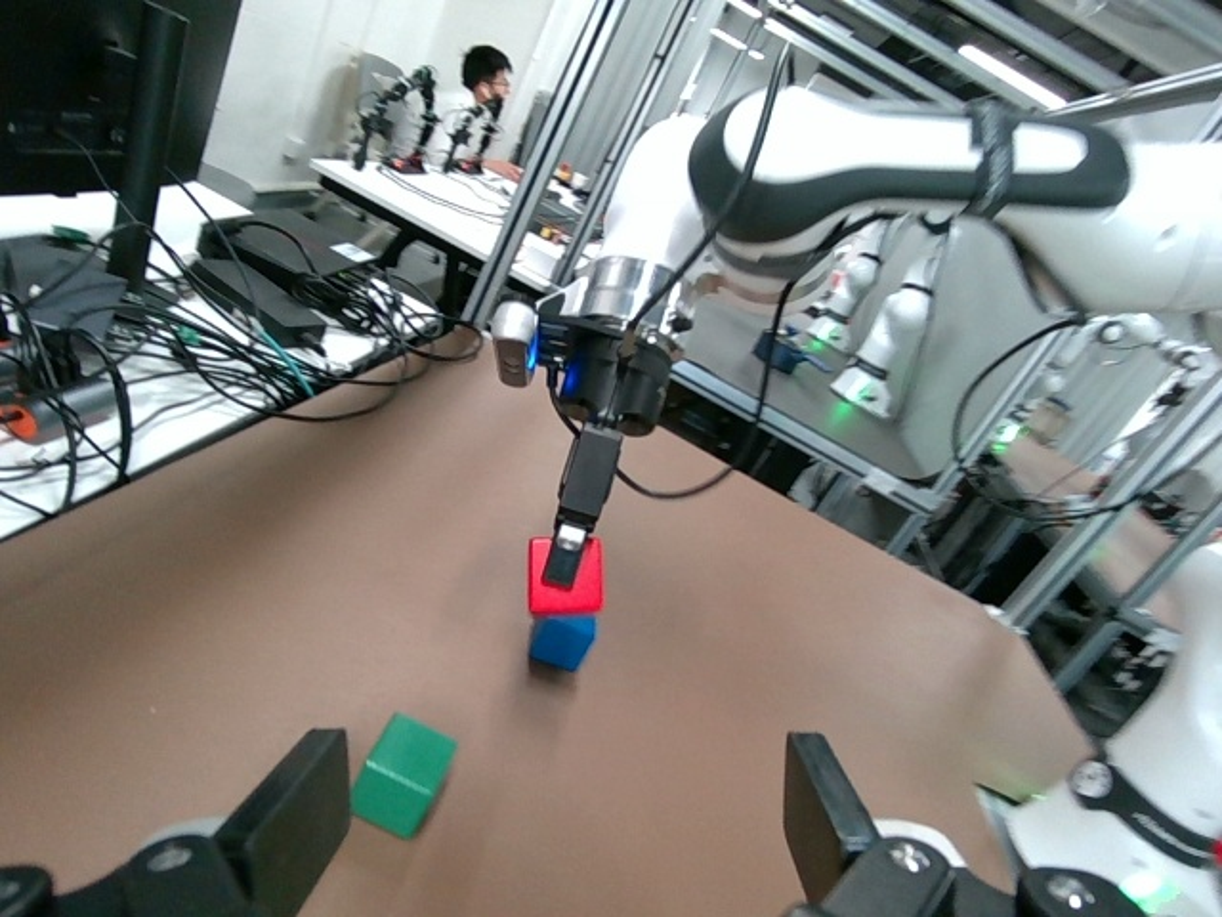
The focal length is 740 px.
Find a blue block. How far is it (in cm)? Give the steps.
Position in the image: (562, 639)
Edges: (531, 643), (592, 643)
Size in pixels = 592 - 531 = 61 px
True size: about 5.9 cm
Depth = focal length * true size / size in pixels = 740 * 5.9 / 61 = 71.6 cm
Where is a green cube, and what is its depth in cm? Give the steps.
Position in the image: (405, 768)
Edges: (367, 758), (436, 792)
Size in pixels = sqrt((436 - 367)^2 + (792 - 758)^2) = 77 px
True size: about 4.9 cm
Depth = focal length * true size / size in pixels = 740 * 4.9 / 77 = 47.1 cm
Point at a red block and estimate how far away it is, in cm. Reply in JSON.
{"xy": [545, 600], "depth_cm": 57.7}
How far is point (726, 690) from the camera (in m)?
0.835
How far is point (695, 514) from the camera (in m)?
1.226
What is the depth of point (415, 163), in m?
2.609
